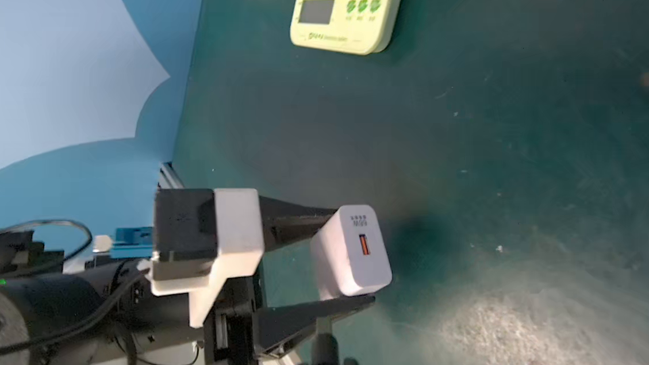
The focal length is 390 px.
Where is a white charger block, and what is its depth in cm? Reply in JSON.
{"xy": [346, 245], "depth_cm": 22.5}
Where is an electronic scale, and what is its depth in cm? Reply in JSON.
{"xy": [346, 1], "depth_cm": 32.8}
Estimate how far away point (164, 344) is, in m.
0.250
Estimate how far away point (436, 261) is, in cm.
25.8
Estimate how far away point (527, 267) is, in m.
0.212
